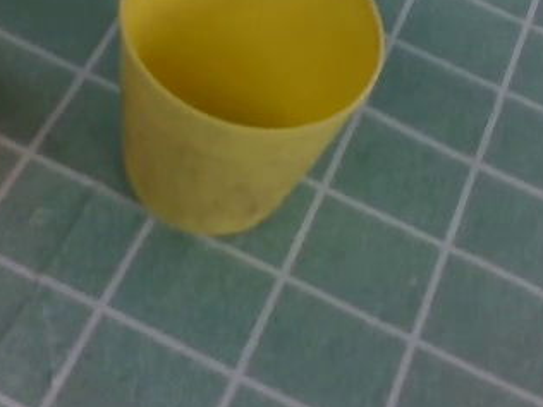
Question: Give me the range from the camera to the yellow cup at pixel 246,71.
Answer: 36.4 centimeters.

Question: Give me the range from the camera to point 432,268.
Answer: 37.4 centimeters.

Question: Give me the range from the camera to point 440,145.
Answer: 40.3 centimeters.

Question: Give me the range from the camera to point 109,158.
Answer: 36.3 centimeters.

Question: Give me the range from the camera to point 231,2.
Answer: 34.0 centimeters.

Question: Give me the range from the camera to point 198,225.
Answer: 34.8 centimeters.

